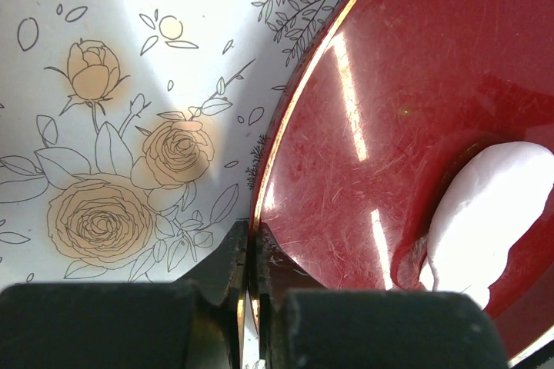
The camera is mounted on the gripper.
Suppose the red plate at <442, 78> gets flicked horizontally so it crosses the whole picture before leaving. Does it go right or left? left
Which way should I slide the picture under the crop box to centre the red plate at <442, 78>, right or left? left
